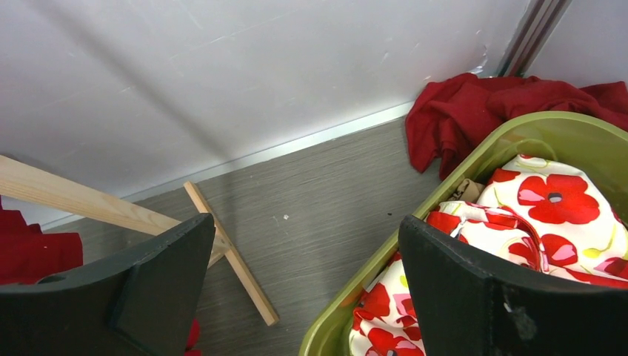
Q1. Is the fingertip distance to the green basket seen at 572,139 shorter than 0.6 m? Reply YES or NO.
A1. YES

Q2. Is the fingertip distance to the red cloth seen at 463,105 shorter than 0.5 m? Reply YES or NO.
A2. YES

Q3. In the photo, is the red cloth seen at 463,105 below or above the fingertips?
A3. above

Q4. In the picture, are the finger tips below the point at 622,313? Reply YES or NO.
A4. NO

